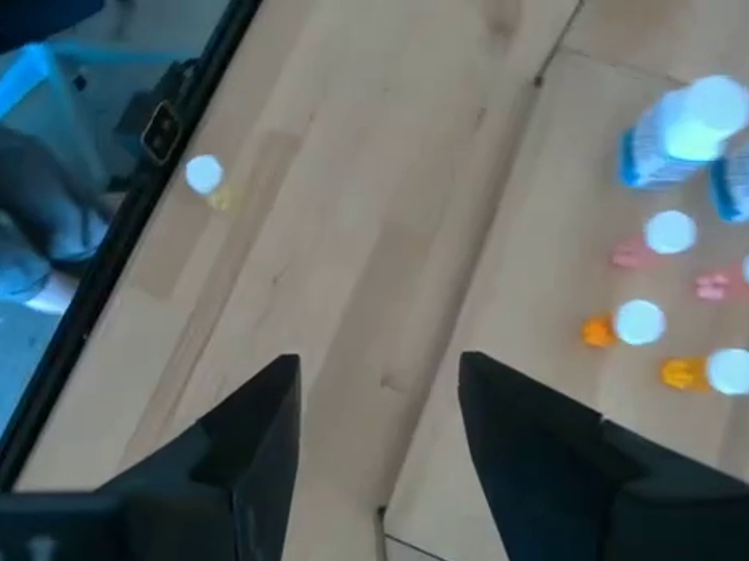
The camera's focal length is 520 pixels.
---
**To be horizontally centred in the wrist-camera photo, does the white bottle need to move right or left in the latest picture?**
Left

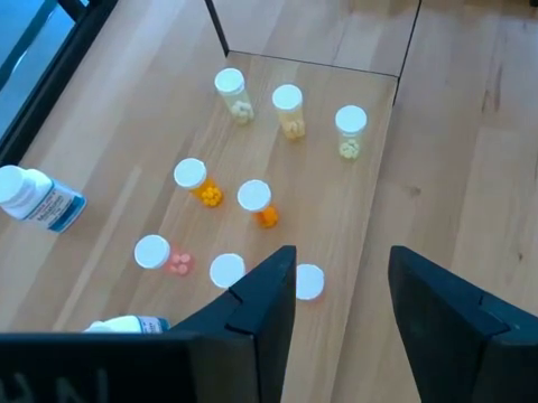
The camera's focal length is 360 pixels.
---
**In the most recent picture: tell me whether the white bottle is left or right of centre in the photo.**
Left

